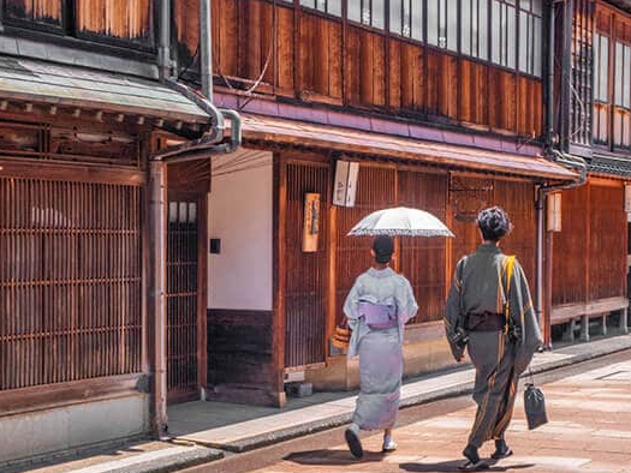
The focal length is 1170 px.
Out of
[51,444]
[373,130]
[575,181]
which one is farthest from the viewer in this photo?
[575,181]

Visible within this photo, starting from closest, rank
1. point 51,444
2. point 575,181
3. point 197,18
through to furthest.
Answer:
point 51,444 → point 197,18 → point 575,181

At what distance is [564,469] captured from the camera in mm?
10432

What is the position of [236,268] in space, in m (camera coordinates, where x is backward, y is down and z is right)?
(-14.98, 0.41, -1.02)

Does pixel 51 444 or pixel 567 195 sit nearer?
pixel 51 444

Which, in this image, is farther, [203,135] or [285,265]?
[285,265]

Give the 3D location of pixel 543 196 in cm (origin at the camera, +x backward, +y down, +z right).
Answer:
(-2198, -76, 430)

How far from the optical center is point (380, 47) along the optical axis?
16.9m

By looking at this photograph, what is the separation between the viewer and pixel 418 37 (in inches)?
704

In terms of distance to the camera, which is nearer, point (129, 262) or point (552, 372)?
point (129, 262)

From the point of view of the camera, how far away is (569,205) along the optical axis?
2384cm

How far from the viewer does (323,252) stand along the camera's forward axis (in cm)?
1572

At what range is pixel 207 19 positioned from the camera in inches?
500

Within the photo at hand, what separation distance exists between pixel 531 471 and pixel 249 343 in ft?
17.3

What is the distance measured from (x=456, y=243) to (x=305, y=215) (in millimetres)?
4733

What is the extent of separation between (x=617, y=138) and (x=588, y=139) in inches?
104

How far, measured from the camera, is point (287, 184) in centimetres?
1487

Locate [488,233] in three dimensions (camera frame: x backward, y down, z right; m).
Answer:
(-10.64, -0.03, 1.58)

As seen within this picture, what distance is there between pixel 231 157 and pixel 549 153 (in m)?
9.39

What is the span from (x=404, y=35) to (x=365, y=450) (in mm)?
7694

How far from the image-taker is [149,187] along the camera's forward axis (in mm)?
12134

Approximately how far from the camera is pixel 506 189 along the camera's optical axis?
20754mm

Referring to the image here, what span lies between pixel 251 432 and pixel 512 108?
1065cm
